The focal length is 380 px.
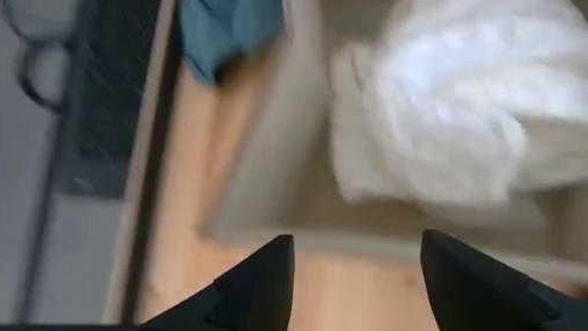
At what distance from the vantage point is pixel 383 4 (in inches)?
16.78

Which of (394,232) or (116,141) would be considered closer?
(394,232)

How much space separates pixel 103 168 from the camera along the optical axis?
2.279ft

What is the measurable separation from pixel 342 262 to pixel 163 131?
278 mm

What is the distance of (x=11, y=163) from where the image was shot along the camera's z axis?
1535 mm

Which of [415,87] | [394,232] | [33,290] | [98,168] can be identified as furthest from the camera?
[33,290]

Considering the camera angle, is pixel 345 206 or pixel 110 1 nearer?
pixel 345 206

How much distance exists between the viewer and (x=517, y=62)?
0.809 feet

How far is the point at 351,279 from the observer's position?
15.69 inches

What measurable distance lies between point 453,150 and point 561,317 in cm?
20.4

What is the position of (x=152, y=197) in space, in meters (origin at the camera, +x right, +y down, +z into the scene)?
(-0.173, 0.040, 0.480)

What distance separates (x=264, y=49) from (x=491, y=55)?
294mm

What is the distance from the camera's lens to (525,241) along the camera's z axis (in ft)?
1.068

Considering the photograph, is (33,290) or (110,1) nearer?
(110,1)

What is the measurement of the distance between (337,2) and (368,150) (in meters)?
0.196

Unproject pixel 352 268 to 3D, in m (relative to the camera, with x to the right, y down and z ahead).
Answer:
(0.064, 0.112, 0.400)

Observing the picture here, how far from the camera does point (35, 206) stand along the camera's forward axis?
1.470 meters

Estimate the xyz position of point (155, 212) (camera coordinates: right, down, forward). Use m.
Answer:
(-0.168, 0.059, 0.476)

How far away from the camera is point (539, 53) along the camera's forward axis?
24.7 cm

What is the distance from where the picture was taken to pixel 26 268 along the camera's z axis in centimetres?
143.2

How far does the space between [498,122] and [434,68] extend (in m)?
0.056

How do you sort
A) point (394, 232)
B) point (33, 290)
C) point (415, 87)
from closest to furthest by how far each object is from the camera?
point (415, 87) < point (394, 232) < point (33, 290)

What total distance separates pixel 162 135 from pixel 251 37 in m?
0.169
